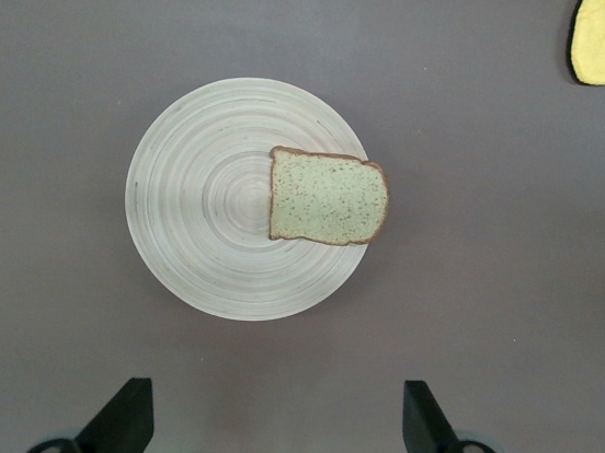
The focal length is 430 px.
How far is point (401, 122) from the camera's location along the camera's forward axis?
21.05 inches

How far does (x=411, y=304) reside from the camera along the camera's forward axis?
0.603 metres

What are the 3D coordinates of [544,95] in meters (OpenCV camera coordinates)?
(0.307, -0.167, 0.532)

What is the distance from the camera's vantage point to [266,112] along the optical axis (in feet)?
1.637

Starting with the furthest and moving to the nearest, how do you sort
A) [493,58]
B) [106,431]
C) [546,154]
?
1. [546,154]
2. [493,58]
3. [106,431]

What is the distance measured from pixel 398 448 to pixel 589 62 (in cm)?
60.8

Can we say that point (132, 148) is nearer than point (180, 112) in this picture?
No

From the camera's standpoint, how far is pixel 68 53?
1.615 ft

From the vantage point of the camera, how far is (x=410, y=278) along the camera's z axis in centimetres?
59.2

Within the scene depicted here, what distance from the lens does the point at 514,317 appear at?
24.20 inches

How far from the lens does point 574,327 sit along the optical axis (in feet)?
2.046

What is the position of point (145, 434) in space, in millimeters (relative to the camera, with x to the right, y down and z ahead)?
(-54, 71, 144)

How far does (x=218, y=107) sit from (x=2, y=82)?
256 mm

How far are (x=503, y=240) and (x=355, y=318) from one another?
23.3 centimetres

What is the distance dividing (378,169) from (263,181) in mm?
146

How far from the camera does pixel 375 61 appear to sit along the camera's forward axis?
0.514m

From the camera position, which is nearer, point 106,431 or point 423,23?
point 106,431

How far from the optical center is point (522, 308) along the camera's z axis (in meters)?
0.611

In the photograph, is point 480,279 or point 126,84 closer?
point 126,84

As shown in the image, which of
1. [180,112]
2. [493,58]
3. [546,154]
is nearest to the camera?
[180,112]

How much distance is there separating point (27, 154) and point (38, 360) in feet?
0.946

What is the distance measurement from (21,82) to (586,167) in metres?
0.717

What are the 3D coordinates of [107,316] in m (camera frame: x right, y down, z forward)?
(-0.268, 0.124, 0.584)
